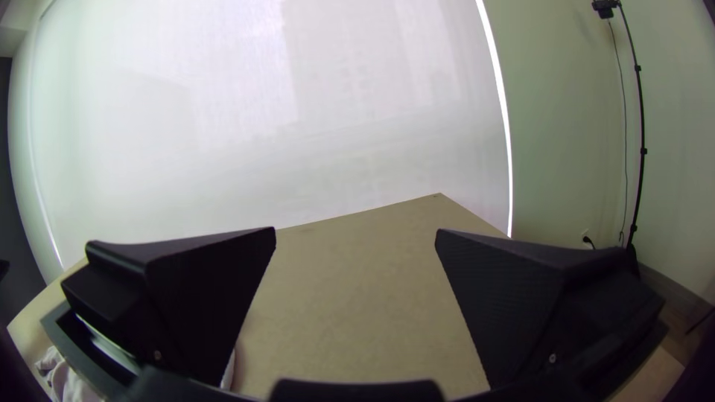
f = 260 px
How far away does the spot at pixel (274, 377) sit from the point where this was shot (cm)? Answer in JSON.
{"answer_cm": 17.1}
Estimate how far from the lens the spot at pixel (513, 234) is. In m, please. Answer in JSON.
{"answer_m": 0.718}
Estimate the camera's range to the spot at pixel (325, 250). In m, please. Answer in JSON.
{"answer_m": 0.418}
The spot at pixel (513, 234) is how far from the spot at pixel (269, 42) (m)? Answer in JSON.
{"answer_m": 0.912}
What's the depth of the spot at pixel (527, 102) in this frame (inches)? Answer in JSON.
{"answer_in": 23.6}
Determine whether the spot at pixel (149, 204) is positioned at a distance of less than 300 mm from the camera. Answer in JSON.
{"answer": false}
